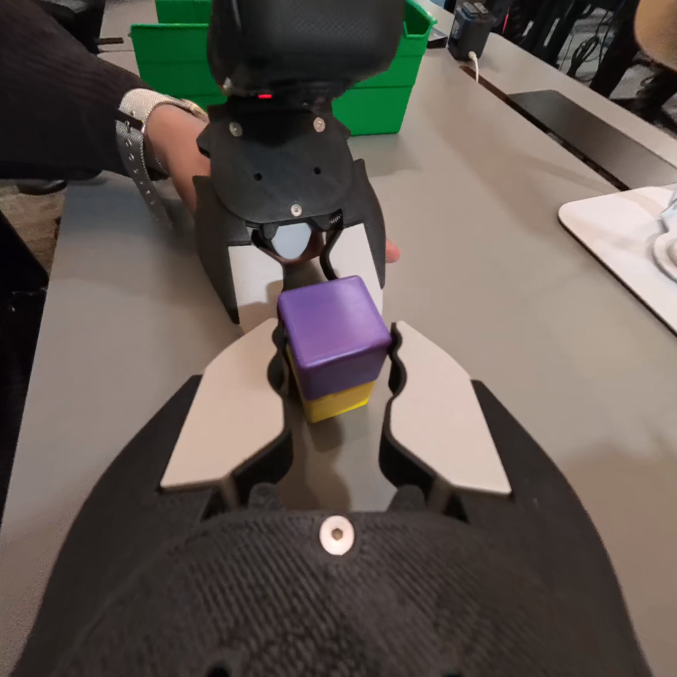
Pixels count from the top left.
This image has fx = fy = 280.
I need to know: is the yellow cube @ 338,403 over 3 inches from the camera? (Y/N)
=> Y
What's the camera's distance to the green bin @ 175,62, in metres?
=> 0.260 metres.
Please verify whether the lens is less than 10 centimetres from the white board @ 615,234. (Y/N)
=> N
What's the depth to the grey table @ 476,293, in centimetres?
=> Estimated at 24.4 centimetres.
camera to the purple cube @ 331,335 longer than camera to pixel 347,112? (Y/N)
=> N
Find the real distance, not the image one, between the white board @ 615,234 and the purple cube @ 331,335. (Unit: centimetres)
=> Straight line: 34.1 centimetres.
